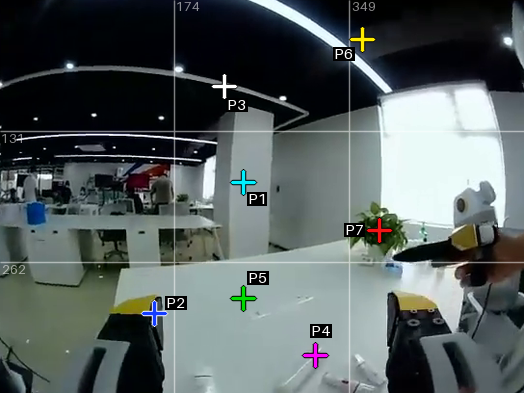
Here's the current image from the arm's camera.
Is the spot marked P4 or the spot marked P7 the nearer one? the spot marked P4
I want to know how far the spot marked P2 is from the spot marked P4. roughly 0.44 meters
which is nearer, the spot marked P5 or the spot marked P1 the spot marked P5
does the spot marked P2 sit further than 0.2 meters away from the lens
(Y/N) N
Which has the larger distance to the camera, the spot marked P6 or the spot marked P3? the spot marked P3
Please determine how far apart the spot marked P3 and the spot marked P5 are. roughly 2.60 meters
